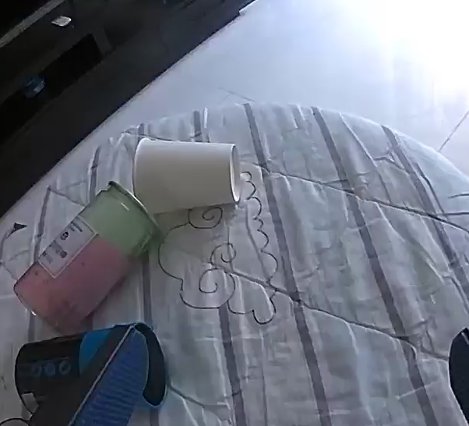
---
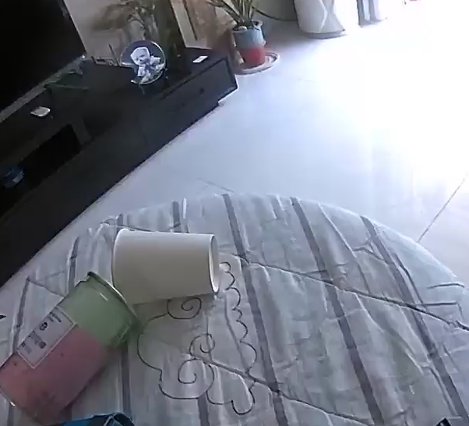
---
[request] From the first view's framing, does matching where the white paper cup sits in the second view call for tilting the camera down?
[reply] no
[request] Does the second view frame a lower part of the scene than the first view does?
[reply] no
